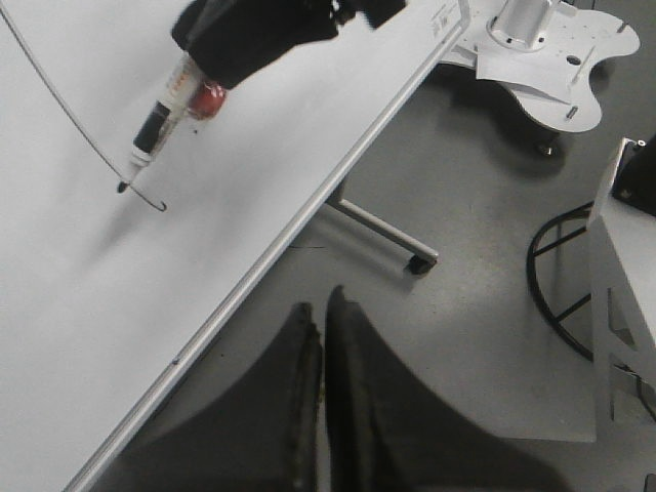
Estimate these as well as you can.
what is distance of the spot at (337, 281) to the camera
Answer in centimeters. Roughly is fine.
132 cm.
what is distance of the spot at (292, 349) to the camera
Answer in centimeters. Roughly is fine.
10 cm.
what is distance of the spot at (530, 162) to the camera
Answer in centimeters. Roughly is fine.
169 cm.
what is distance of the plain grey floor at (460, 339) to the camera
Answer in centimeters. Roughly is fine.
128 cm.
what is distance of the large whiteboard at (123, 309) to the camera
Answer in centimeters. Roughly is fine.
36 cm.
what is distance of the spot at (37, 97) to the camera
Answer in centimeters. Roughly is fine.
30 cm.
